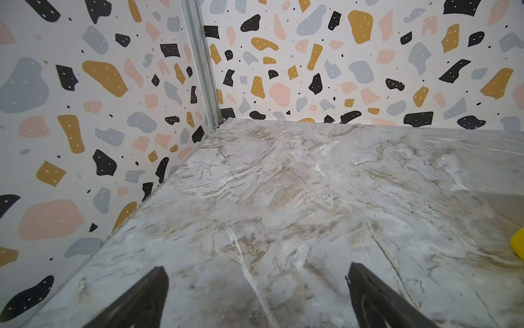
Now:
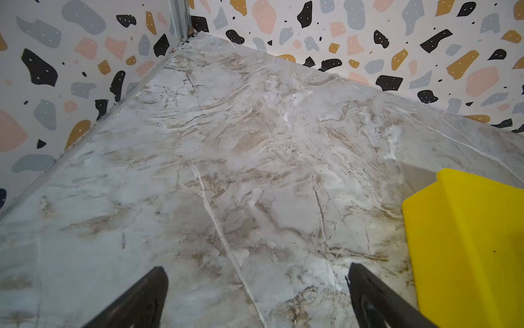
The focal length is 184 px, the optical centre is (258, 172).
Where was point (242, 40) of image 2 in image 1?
[264, 116]
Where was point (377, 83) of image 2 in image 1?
[405, 122]
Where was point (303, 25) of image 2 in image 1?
[315, 92]
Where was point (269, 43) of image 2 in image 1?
[288, 113]
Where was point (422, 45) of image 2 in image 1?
[441, 78]
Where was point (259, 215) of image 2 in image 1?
[312, 279]
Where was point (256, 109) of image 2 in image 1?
[286, 165]
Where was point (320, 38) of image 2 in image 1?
[334, 98]
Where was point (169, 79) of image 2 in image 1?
[204, 156]
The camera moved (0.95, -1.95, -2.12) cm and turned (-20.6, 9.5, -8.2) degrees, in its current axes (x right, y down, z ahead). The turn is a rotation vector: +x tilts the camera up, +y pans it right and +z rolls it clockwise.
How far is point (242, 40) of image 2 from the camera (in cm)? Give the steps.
Match in image 1: (264, 116)
Lens distortion: small, but non-square pixels can throw off triangulation
Depth by eye ≈ 47.2 cm
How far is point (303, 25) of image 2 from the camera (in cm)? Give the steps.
Match in image 1: (315, 92)
Lens distortion: small, but non-square pixels can throw off triangulation
Depth by eye ≈ 41.5 cm
